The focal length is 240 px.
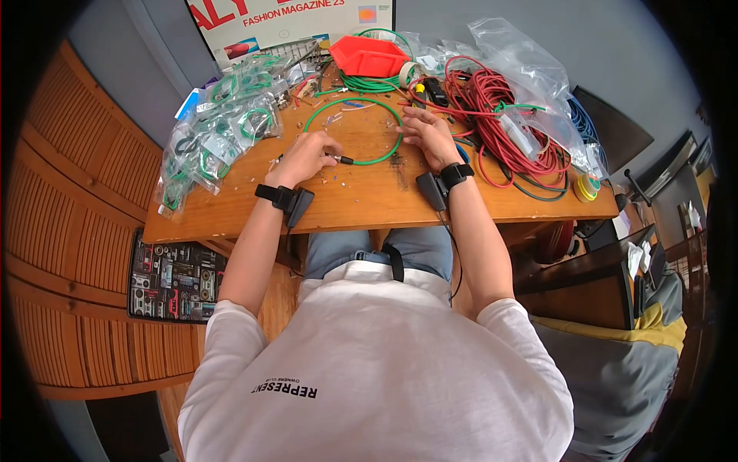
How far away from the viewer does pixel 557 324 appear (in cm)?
54.8

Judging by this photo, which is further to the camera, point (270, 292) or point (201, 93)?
point (270, 292)

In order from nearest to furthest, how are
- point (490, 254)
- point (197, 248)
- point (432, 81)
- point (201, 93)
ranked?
point (490, 254) < point (201, 93) < point (432, 81) < point (197, 248)

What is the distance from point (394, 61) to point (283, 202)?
459 millimetres

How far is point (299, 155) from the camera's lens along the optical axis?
14.20 inches

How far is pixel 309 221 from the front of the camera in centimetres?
42.7

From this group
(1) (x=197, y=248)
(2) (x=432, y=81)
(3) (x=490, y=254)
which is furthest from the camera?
(1) (x=197, y=248)

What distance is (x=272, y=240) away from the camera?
0.36 m

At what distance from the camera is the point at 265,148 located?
1.600ft

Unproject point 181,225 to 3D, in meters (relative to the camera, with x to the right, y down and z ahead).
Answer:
(-0.452, -0.027, 0.445)

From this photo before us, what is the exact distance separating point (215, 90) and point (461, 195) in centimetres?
62.6

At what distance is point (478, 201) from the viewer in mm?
354

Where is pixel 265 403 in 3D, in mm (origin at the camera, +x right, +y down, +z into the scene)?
(-97, 159, 168)

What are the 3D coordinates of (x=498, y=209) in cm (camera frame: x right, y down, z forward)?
(26.1, -5.4, 41.2)

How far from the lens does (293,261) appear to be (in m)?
1.16

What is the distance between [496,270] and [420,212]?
0.17 meters

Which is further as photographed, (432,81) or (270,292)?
(270,292)

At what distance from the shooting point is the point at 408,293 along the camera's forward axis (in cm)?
41.9

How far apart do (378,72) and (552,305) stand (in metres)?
0.93

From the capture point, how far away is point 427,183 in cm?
39.3

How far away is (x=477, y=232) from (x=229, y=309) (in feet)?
1.31

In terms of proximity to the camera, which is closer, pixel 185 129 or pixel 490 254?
pixel 490 254

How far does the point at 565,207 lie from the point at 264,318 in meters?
1.37
